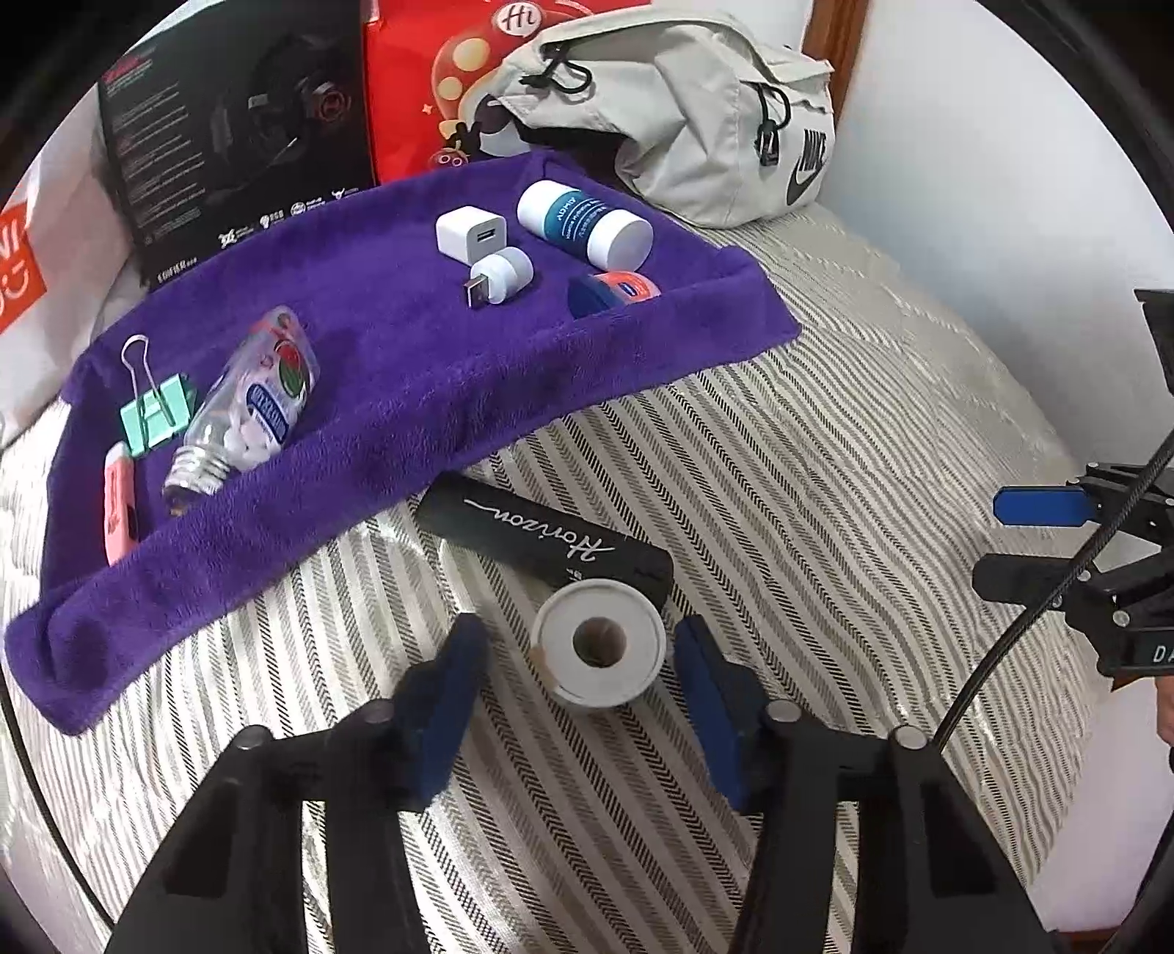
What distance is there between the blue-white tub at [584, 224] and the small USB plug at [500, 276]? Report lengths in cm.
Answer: about 5.7cm
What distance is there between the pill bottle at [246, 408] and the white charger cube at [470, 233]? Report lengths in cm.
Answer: about 14.4cm
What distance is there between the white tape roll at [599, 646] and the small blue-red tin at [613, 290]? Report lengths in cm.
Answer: about 14.6cm
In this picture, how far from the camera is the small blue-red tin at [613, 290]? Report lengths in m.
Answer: about 0.176m
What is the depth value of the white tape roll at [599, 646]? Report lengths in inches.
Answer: about 4.0in
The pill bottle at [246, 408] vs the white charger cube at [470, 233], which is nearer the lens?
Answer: the pill bottle
